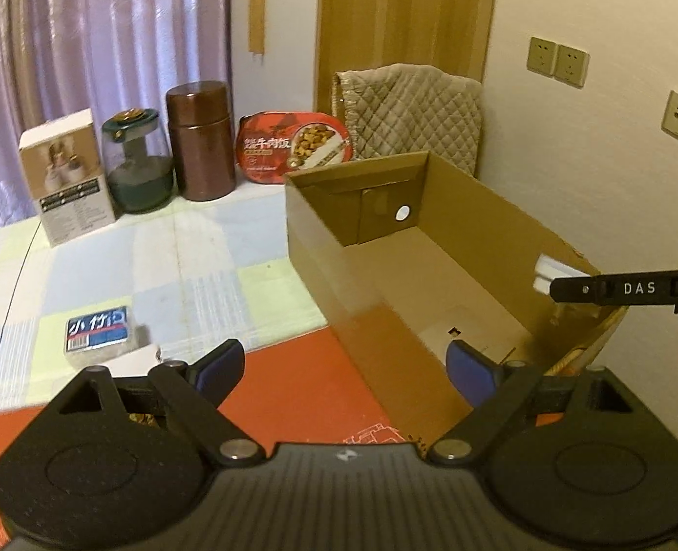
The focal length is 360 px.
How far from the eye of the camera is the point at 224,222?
546 millimetres

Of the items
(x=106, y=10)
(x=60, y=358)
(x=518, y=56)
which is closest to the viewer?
(x=60, y=358)

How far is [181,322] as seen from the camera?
395mm

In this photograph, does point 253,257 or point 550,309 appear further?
point 253,257

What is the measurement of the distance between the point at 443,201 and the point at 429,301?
0.143 m

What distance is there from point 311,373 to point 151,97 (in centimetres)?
129.9

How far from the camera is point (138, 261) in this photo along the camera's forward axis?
1.530ft

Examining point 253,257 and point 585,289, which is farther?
point 253,257

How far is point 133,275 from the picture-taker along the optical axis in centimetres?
44.5

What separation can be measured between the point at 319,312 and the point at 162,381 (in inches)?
13.12

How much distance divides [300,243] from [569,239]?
0.722 m

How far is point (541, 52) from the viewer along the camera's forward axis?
25.93 inches

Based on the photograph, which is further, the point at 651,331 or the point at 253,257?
the point at 651,331

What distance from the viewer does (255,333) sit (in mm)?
389

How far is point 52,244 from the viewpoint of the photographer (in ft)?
1.539

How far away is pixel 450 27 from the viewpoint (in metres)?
0.703

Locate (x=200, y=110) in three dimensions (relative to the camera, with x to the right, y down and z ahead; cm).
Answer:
(-21.9, -25.6, 50.2)

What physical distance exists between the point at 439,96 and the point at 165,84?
101.9 centimetres

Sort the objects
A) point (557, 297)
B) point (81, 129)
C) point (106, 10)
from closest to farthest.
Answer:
1. point (557, 297)
2. point (81, 129)
3. point (106, 10)

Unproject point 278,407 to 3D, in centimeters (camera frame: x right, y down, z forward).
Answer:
(-5.7, 12.4, 32.6)

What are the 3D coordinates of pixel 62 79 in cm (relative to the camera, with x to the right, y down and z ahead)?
(-102.9, -70.0, 90.8)

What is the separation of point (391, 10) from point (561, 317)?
0.679 meters

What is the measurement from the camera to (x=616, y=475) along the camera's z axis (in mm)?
43
